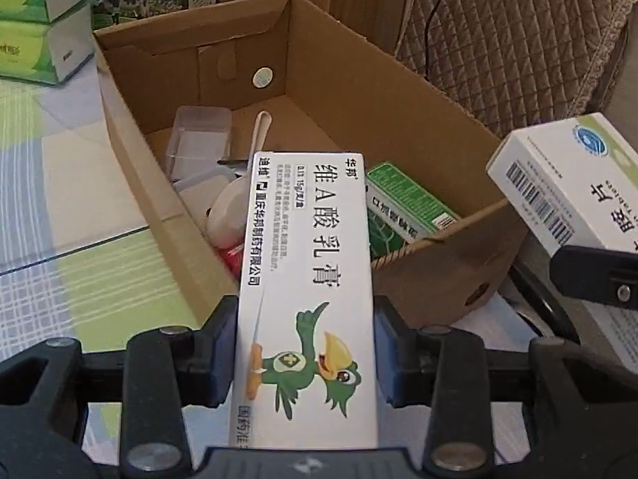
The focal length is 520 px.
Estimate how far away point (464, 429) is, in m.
0.066
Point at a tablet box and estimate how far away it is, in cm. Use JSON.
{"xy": [590, 191], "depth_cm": 17.3}
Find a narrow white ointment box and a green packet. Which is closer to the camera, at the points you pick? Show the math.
Narrow white ointment box: pixel (308, 282), depth ≈ 14.3 cm
Green packet: pixel (405, 209), depth ≈ 38.5 cm
Depths: 14.3 < 38.5
Closer: narrow white ointment box
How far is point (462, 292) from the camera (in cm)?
33.9
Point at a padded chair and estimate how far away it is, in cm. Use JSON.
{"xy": [514, 31], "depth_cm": 76.0}
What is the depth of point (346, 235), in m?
0.153
